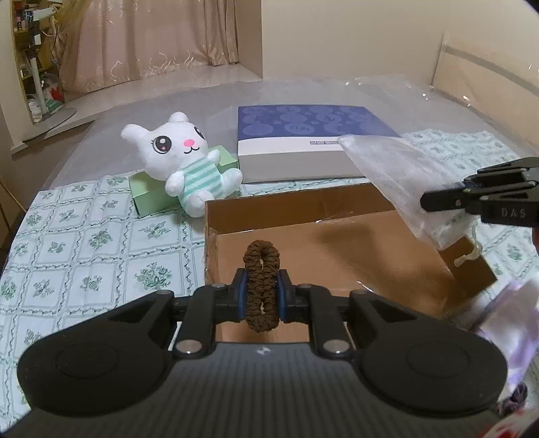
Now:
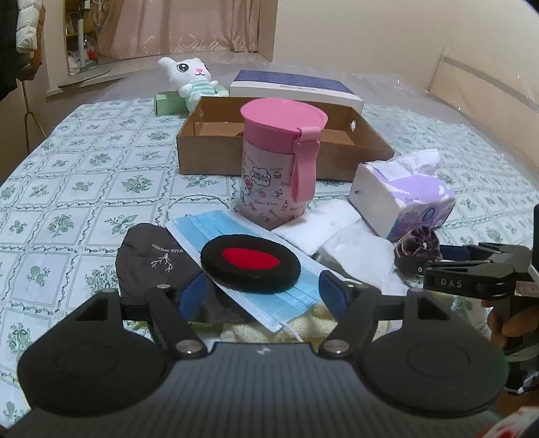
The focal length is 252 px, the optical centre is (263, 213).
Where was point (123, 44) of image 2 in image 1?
[88, 76]
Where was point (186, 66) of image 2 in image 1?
[167, 140]
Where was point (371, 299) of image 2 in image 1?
on the gripper
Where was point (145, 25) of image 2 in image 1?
[108, 50]
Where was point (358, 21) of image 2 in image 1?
[354, 17]
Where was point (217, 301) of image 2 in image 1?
out of view
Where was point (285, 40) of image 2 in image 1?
[275, 49]
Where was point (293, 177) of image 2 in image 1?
out of view
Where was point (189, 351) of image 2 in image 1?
on the gripper
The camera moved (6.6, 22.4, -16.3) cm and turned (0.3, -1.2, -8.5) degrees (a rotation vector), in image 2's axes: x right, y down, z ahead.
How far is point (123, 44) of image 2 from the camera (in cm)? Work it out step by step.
Same point in image 1: (88, 76)
Lens distortion: too large to triangulate
Depth ~ 152.2 cm
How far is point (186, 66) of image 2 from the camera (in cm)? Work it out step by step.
Same point in image 1: (167, 140)
Lens distortion: too large to triangulate
Depth ~ 49.5 cm
